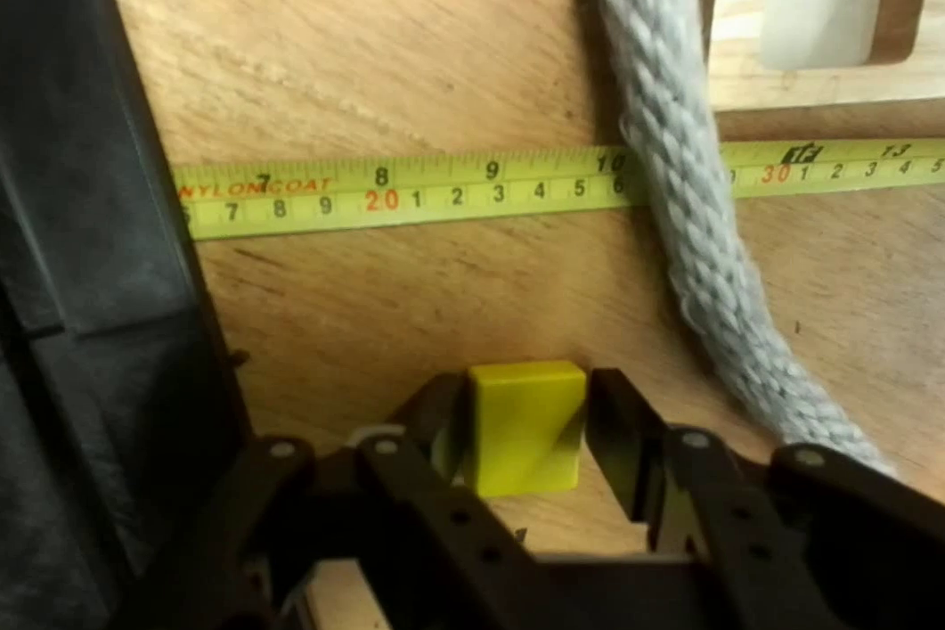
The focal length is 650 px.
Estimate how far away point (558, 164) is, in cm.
14.7
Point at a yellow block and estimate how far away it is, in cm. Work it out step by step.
Location: (527, 393)
Opposite edges: (522, 493), (528, 363)
Apparent size = √((528 - 522)² + (493 - 363)²) = 130 px
Physical size ≈ 3.3 cm
Depth = focal length · physical size / apparent size = 650 · 3.3 / 130 = 16.5 cm
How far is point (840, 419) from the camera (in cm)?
17.3
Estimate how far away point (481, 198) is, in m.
0.147
